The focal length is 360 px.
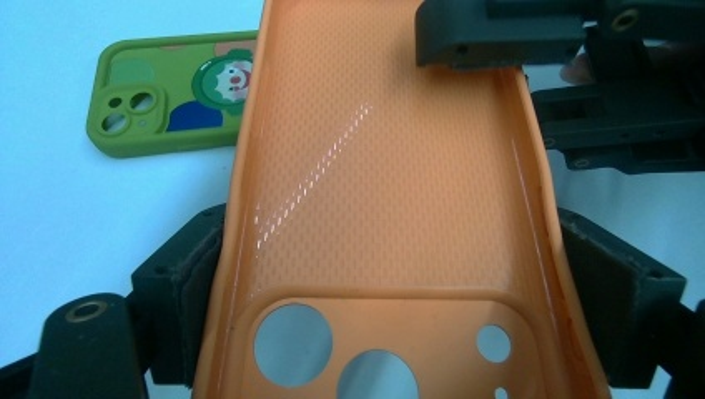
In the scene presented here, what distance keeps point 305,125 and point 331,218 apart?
0.027m

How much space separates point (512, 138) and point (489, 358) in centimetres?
11.0

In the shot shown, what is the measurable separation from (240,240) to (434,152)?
52 mm

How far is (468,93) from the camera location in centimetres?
10.3

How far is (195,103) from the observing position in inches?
7.84

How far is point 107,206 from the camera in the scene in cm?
18.5

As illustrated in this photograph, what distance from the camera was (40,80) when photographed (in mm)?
215

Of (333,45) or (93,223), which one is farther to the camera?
(93,223)

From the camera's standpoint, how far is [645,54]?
0.128 metres

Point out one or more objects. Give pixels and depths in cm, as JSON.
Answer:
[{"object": "case", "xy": [391, 192], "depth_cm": 8.6}]

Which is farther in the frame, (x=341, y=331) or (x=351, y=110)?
(x=351, y=110)

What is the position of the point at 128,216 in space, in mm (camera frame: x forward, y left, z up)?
(183, 114, -9)

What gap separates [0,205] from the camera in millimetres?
183

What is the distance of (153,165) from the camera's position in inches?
7.67

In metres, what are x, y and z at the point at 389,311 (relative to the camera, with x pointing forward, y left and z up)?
(0.073, -0.008, -0.023)

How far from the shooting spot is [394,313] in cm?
7.3

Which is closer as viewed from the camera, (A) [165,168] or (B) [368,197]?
(B) [368,197]

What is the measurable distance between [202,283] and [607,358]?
0.241 ft
